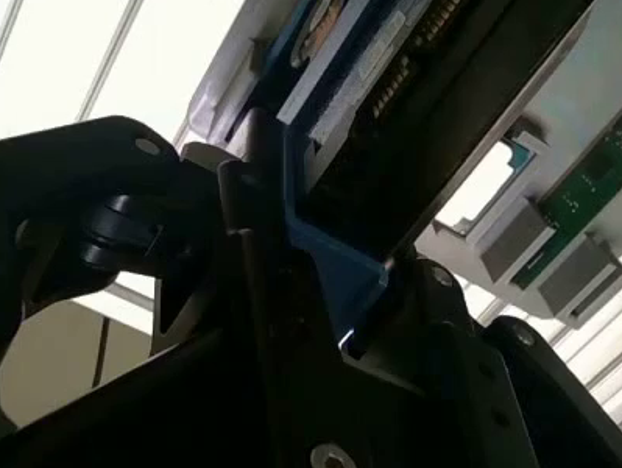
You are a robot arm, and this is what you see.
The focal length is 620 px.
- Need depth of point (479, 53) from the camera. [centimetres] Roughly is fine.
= 11
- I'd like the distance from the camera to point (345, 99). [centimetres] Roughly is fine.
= 14
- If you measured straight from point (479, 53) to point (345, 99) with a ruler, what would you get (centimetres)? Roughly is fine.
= 3
